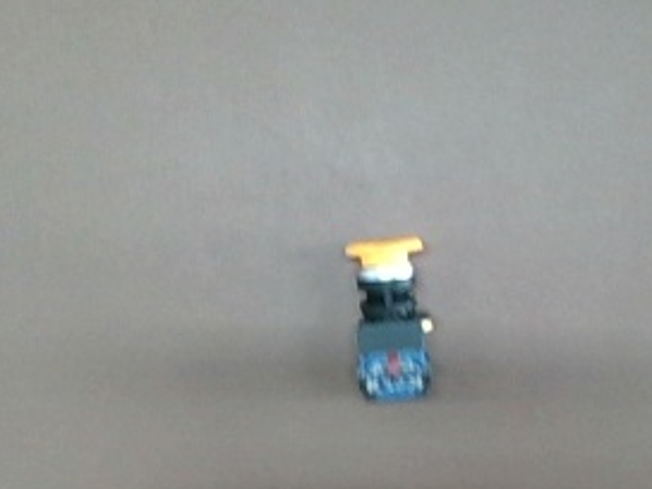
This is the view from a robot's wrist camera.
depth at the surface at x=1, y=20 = 50.1 cm.
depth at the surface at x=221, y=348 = 49.4 cm.
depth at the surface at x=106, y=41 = 49.7 cm.
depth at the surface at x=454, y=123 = 48.5 cm.
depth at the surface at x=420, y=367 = 45.9 cm.
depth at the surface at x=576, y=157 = 48.1 cm.
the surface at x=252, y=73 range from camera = 49.2 cm.
